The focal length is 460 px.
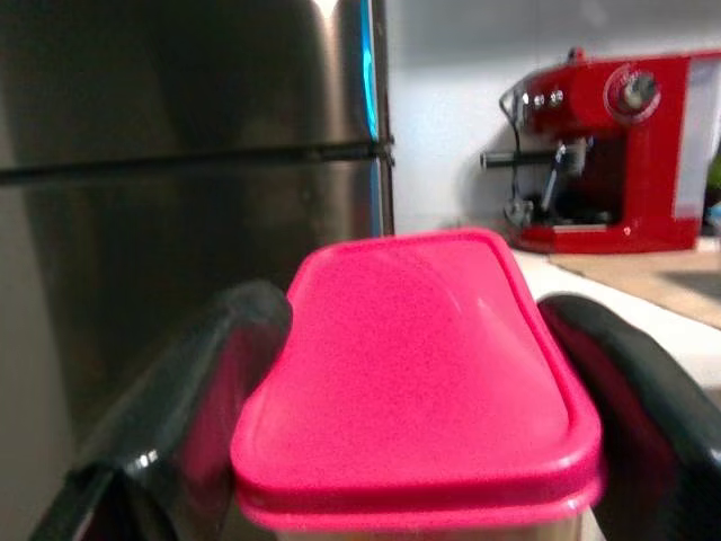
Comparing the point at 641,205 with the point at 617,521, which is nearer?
the point at 617,521

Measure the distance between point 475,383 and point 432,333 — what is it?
1.8 centimetres

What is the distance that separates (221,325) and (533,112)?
713 mm

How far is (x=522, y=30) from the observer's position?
82.8 cm

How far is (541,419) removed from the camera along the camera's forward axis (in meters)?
0.070

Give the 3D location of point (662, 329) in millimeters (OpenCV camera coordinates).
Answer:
(238, 47, 362)

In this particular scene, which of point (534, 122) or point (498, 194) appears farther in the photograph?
point (498, 194)

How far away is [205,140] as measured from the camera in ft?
0.977

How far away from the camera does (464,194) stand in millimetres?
879

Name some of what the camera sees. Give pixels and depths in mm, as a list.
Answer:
- pink-lidded container (417, 383): 83 mm

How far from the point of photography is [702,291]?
45.8 centimetres

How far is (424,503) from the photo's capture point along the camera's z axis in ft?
0.210

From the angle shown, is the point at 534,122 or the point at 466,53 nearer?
the point at 534,122

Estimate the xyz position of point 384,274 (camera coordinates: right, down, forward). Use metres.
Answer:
(0.006, 0.001, 0.124)

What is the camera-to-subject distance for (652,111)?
24.43 inches

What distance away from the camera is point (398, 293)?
113 mm
